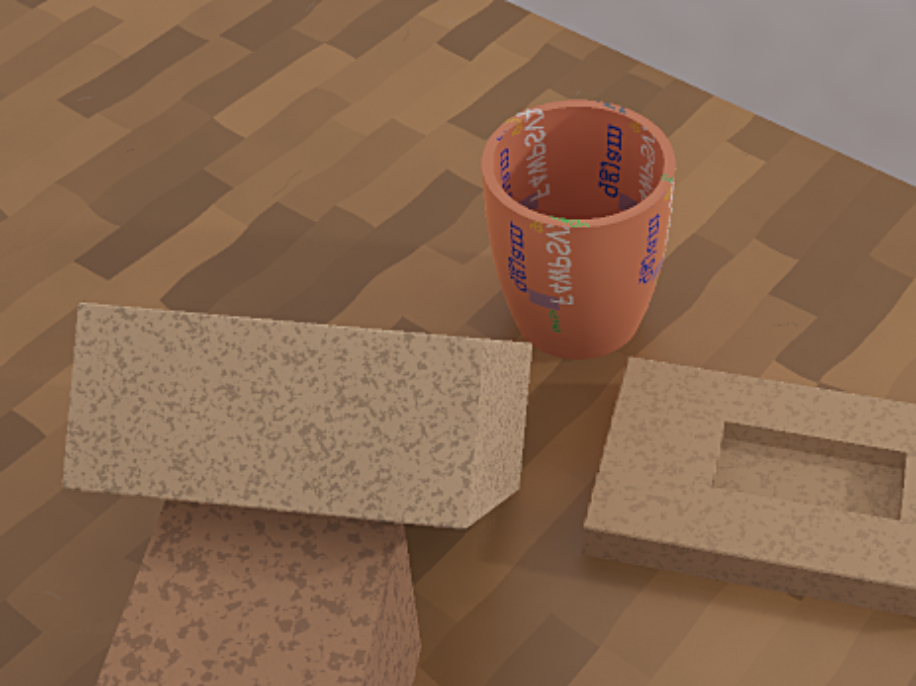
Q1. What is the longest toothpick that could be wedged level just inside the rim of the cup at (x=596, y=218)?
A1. Around 5.0 centimeters

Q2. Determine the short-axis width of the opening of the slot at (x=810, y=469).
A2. Around 2.5 centimeters

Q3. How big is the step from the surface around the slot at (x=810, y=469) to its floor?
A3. Around 0.8 centimeters

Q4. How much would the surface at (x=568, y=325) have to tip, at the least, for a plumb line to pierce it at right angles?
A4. Around 80°

